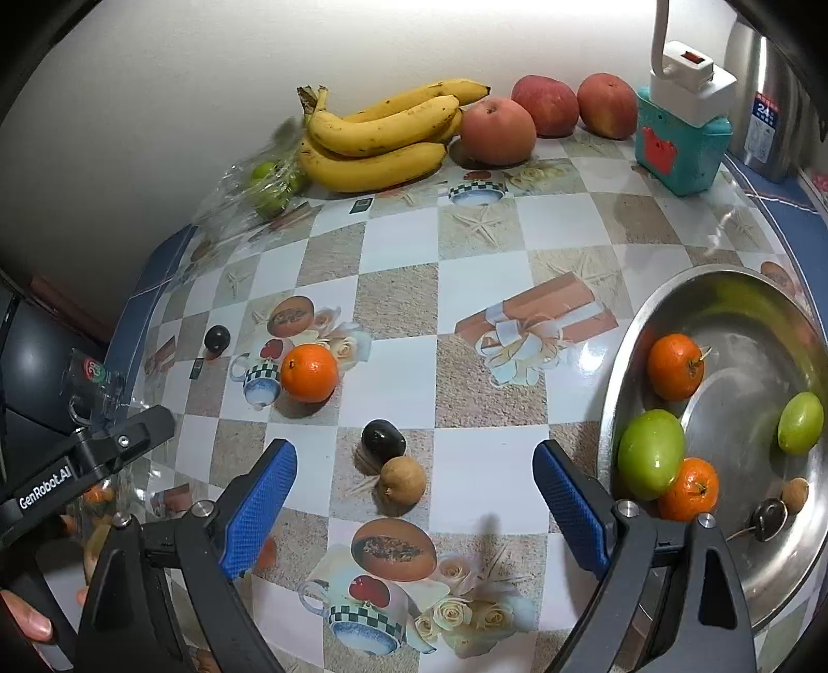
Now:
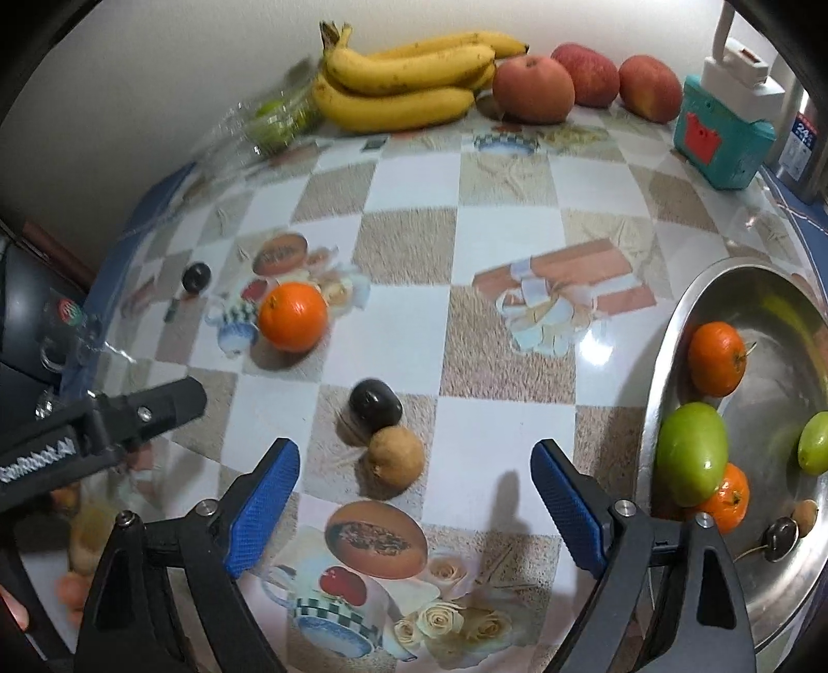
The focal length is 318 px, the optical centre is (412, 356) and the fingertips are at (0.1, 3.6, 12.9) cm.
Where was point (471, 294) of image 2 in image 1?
[454, 340]
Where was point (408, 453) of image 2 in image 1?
[411, 476]
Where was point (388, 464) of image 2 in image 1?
[396, 487]
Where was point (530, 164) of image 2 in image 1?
[499, 210]
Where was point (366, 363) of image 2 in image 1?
[373, 407]
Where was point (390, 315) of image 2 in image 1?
[389, 365]
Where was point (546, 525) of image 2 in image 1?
[532, 525]
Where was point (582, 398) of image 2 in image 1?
[554, 418]
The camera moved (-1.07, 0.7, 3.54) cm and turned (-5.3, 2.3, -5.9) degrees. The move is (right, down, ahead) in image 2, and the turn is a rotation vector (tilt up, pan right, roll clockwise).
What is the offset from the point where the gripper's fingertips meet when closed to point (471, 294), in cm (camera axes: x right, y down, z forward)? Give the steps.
In image 1: (454, 340)
Lens distortion: small
Without the rotation = (454, 340) rotated by (5.3, -2.3, 5.9) degrees = (444, 314)
Parallax in x = 444 - 471 = -27 px
Pixels from centre = 444 - 412 = 32 px
Depth = (focal length · move right - pixels from centre · move ahead) / parallax = (318 · (-1.07) - 32 · 3.54) / (-27) = (-340.26 - 113.28) / (-27) = -453.54 / (-27) = 16.8 cm
Right of the camera = (x - centre x) · depth / focal length = (471 - 412) · 16.8 / 318 = 3.1 cm
Down from the camera = (y - centre y) · depth / focal length = (294 - 356) · 16.8 / 318 = -3.3 cm
Offset = (right, down, depth) - fingertips = (3.1, -3.3, 16.8) - (0.1, 3.6, 12.9) = (3.0, -6.9, 3.9) cm
Between the fingers? no
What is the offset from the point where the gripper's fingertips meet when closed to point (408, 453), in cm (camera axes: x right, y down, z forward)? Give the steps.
In image 1: (411, 476)
Lens distortion: small
Without the rotation = (411, 476) rotated by (5.3, -2.3, 5.9) degrees = (388, 442)
Parallax in x = 388 - 408 = -20 px
Pixels from centre = 388 - 412 = -24 px
Depth = (focal length · move right - pixels from centre · move ahead) / parallax = (318 · (-1.07) - (-24) · 3.54) / (-20) = (-340.26 - (-84.96)) / (-20) = -255.3 / (-20) = 12.8 cm
Right of the camera = (x - centre x) · depth / focal length = (408 - 412) · 12.8 / 318 = -0.2 cm
Down from the camera = (y - centre y) · depth / focal length = (453 - 356) · 12.8 / 318 = 3.9 cm
Offset = (right, down, depth) - fingertips = (-0.2, 3.9, 12.8) - (0.1, 3.6, 12.9) = (-0.3, 0.3, -0.1) cm
Between the fingers? yes
